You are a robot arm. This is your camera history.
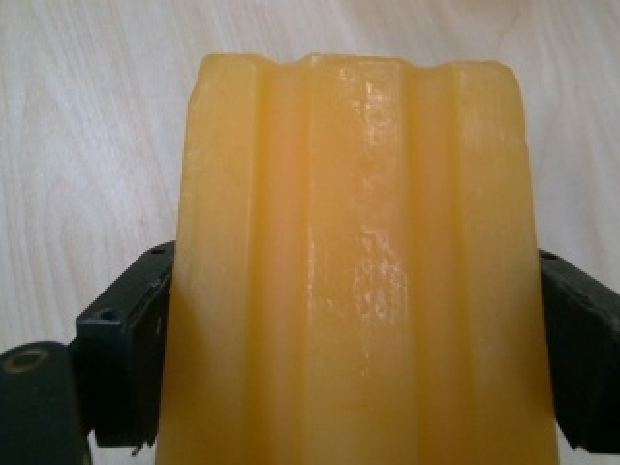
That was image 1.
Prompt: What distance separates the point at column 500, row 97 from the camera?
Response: approximately 8.4 cm

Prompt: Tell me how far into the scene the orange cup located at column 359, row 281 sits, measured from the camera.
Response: approximately 7.4 cm

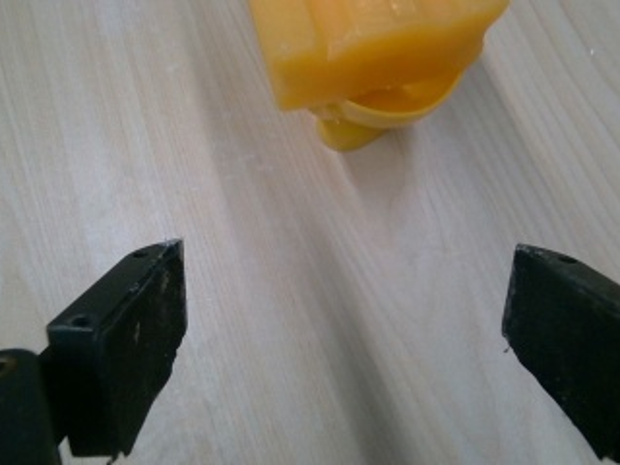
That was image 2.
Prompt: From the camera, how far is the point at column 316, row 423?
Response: approximately 17.2 cm

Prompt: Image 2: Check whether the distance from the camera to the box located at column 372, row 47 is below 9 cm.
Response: no

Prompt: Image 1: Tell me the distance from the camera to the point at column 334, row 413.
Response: approximately 7.0 cm

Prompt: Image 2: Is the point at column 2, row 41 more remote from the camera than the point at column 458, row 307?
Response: yes

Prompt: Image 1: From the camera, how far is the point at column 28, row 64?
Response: approximately 15.6 cm

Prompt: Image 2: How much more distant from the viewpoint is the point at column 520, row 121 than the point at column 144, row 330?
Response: approximately 13.0 cm

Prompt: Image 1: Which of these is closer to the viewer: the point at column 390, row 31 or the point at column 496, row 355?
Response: the point at column 496, row 355

